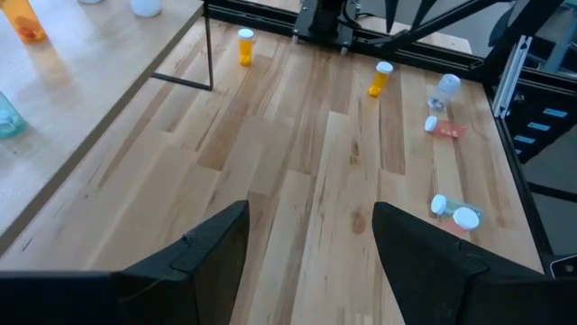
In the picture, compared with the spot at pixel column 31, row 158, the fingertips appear lower.
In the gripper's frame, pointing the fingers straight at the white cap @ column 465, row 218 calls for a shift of 19.5 cm to the right and 11.9 cm down.
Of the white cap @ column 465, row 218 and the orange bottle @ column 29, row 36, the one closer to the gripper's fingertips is the white cap.
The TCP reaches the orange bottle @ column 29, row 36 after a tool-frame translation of 27.3 cm to the left, 7.7 cm up and 21.9 cm forward.
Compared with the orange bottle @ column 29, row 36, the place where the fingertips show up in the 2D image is lower.
